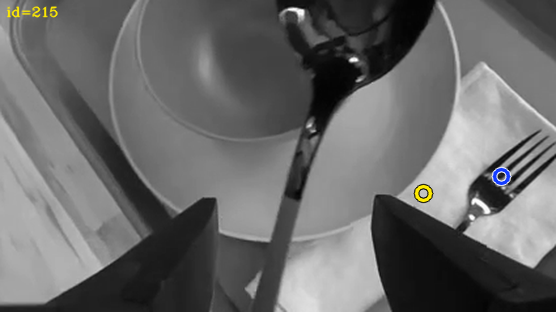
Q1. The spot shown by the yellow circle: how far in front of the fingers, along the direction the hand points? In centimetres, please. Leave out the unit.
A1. 17.4

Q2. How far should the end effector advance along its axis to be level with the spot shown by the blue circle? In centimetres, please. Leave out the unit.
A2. 17.2

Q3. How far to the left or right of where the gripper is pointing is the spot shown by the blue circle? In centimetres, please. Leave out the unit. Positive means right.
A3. +16.2

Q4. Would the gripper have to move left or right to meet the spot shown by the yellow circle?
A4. right

